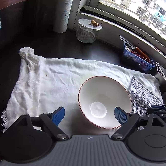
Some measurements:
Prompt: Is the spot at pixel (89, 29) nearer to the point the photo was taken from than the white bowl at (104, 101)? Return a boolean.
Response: false

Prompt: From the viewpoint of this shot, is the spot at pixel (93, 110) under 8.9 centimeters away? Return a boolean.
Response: false

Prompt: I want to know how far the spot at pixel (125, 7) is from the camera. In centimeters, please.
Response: 35.4 centimeters

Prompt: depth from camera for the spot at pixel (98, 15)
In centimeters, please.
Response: 39.1 centimeters

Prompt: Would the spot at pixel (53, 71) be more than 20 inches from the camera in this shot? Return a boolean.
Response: false

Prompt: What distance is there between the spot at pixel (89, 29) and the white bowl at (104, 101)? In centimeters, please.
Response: 27.3 centimeters

